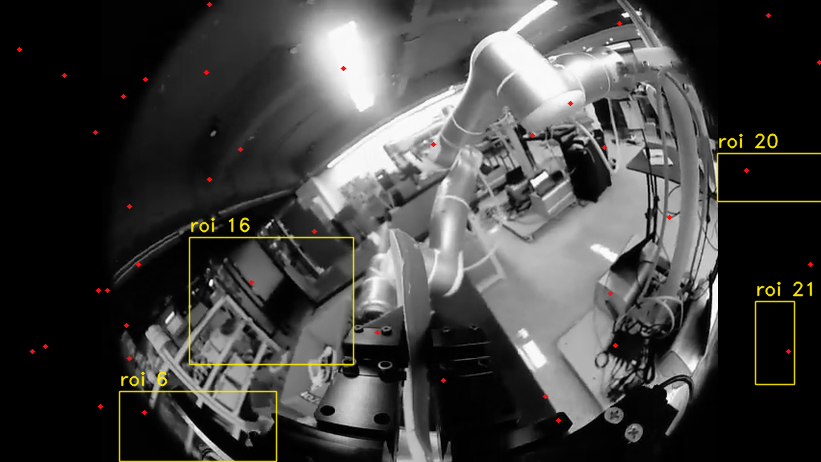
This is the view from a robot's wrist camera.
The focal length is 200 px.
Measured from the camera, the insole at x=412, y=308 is 0.09 metres away.
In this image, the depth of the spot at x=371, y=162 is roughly 4.03 metres.
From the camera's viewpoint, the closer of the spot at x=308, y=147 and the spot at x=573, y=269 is the spot at x=573, y=269.
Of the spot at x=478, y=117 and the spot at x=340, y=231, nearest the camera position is the spot at x=478, y=117.
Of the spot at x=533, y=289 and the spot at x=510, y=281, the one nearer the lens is the spot at x=533, y=289.
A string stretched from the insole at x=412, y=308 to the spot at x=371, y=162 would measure 4.34 metres.
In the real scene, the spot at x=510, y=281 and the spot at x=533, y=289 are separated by 0.24 metres, point to point.
